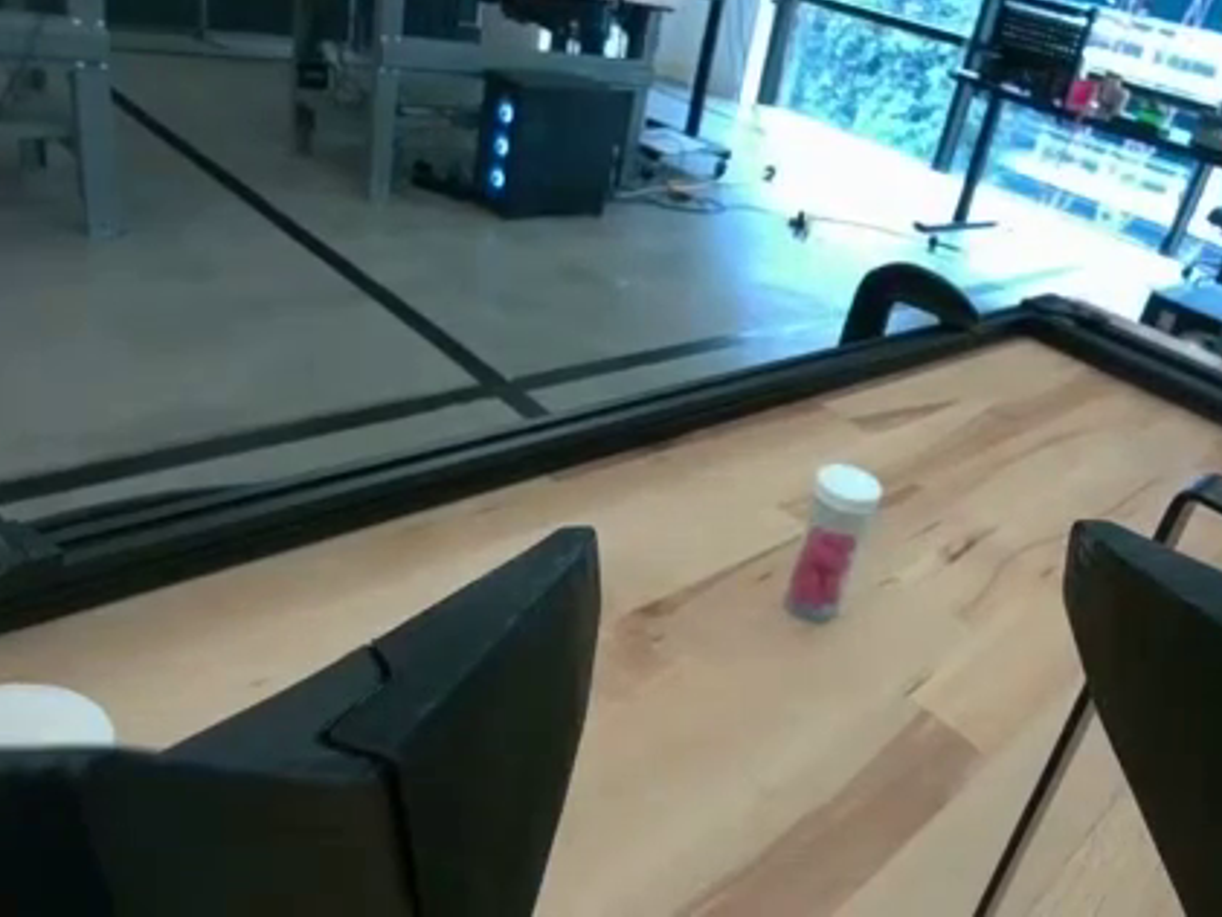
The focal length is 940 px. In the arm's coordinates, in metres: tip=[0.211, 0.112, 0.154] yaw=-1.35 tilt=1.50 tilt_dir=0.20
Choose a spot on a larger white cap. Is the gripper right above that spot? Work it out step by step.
Larger white cap: pixel (4, 715)
Where the gripper would land: below the image
Offset right in the image ≈ -0.139 m
Offset up in the image ≈ 0.055 m
Image right, in the arm's axes = (cos(yaw), sin(yaw)) = (cos(-1.35), sin(-1.35)) = (0.219, -0.976)
Image up, in the arm's axes = (-sin(yaw), cos(yaw)) = (0.976, 0.219)
Move = offset right × image right + offset up × image up = -0.139 × (0.219, -0.976) + 0.055 × (0.976, 0.219) = (0.023, 0.148) m
Target = tip + move = (0.211, 0.112) + (0.023, 0.148) = (0.234, 0.260) m
Distance to move = √(0.023² + 0.148²) = 0.150 m
Lined up (within 0.02 m)? 0.150 ≥ 0.02, so no
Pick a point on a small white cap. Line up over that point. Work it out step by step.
Small white cap: pixel (843, 483)
Where the gripper would land: below the image
Offset right in the image ≈ 0.056 m
Offset up in the image ≈ 0.234 m
Image right, in the arm's axes = (cos(yaw), sin(yaw)) = (cos(-1.35), sin(-1.35)) = (0.219, -0.976)
Image up, in the arm's axes = (-sin(yaw), cos(yaw)) = (0.976, 0.219)
Move = offset right × image right + offset up × image up = 0.056 × (0.219, -0.976) + 0.234 × (0.976, 0.219) = (0.241, -0.003) m
Target = tip + move = (0.211, 0.112) + (0.241, -0.003) = (0.452, 0.109) m
Distance to move = √(0.241² + (-0.003)²) = 0.241 m
Lined up before the move (within 0.02 m)? 0.241 ≥ 0.02, so no
